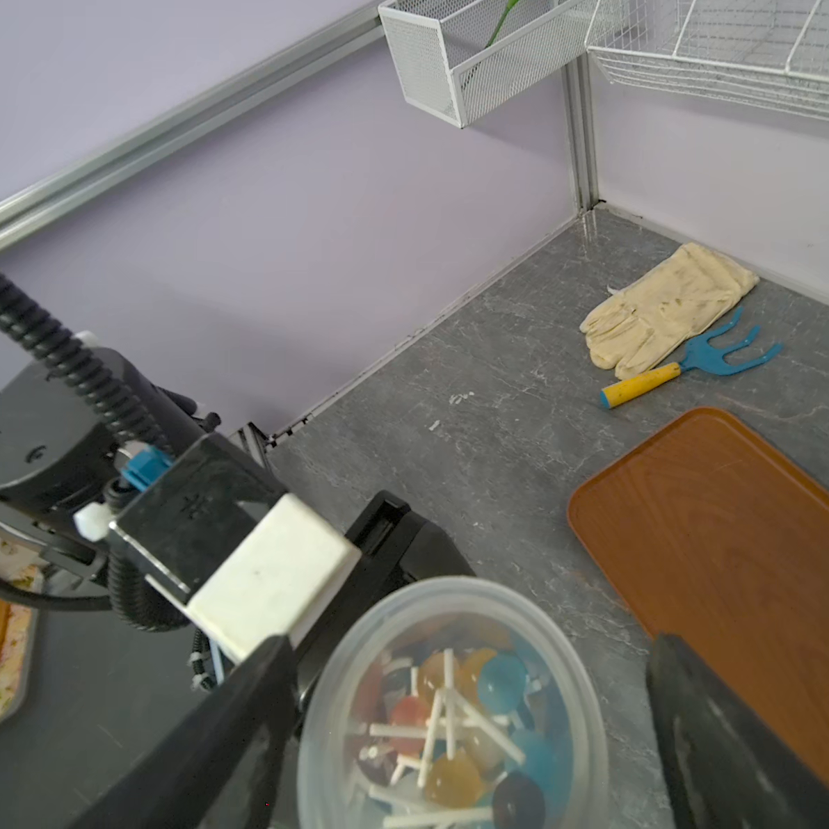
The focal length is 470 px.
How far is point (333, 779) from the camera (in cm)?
9.3
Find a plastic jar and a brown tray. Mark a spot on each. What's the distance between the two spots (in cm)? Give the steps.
Plastic jar: at (466, 615), depth ≈ 10.7 cm
Brown tray: at (744, 563), depth ≈ 44.8 cm
Difference in the image plane ≈ 28.3 cm
Depth difference = 44.8 - 10.7 = 34.1 cm
Total distance = √(difference in the image plane² + depth difference²) = √(28.3² + 34.1²) = 44.3 cm
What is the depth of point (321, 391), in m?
0.790
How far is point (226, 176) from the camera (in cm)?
57.3
